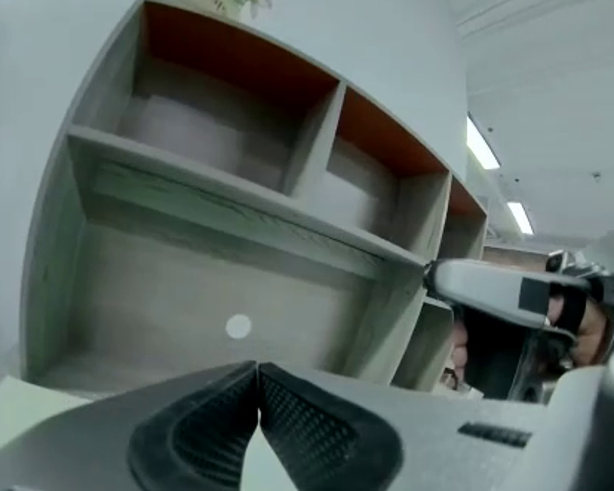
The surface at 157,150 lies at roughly 19.6 cm from the camera.
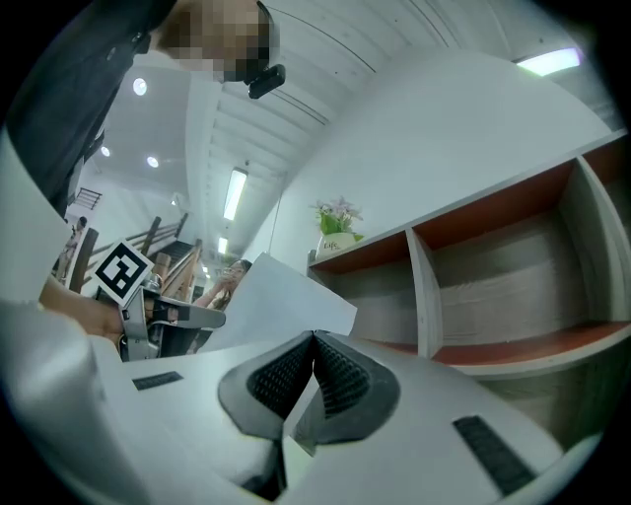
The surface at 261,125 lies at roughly 133.7 cm from the camera.
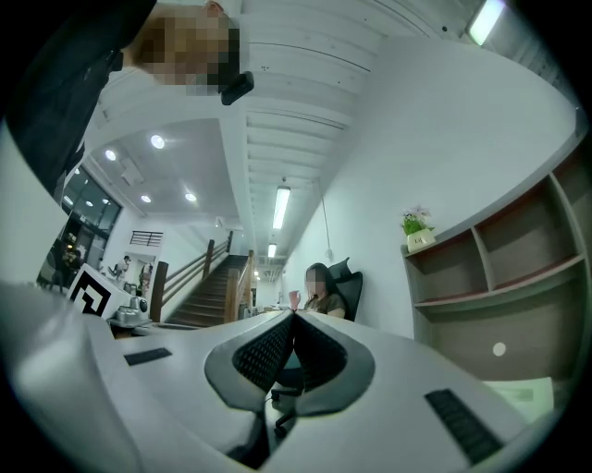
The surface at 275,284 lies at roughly 419.8 cm from the camera.
